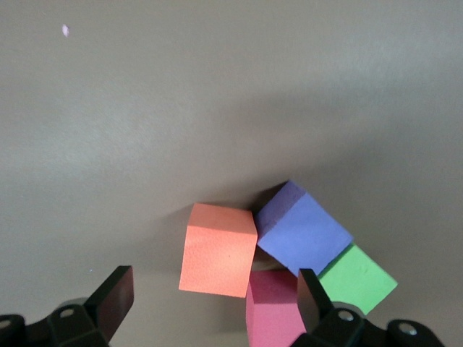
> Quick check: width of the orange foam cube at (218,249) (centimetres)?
About 5.8 cm.
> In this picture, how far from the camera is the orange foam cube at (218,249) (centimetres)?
23.4 cm.
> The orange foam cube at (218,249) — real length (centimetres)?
Roughly 8.3 cm.
